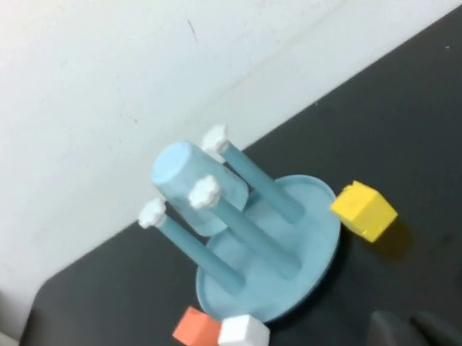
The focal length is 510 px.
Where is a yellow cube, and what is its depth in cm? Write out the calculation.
Position in the image: (364, 211)
Opposite edges: (342, 191), (384, 229)
Span in the image = √((384 − 342)² + (229 − 191)²) = 57 px
True span ≈ 4.3 cm
Distance from the camera = focal length × true span / span in the image = 510 × 4.3 / 57 = 38.5 cm
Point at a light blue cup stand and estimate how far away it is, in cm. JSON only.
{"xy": [274, 251], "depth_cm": 41.2}
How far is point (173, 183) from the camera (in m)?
0.429
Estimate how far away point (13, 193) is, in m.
0.700
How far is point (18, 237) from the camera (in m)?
0.762
